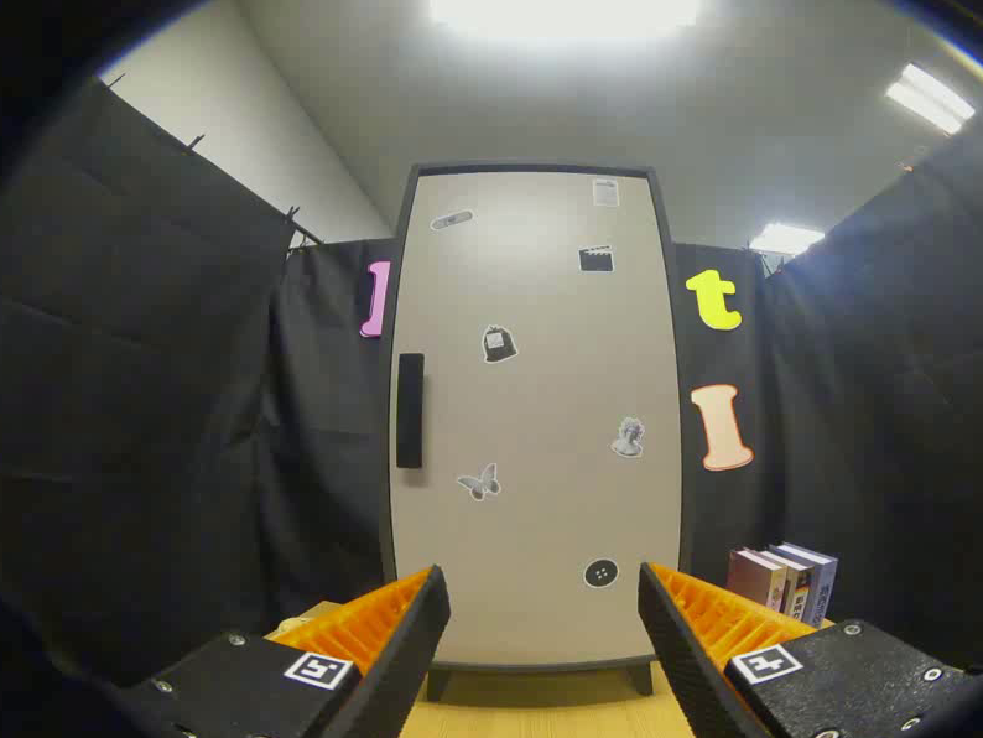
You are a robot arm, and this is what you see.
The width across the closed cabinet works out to 326 millimetres.
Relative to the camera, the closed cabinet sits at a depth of 443 millimetres.
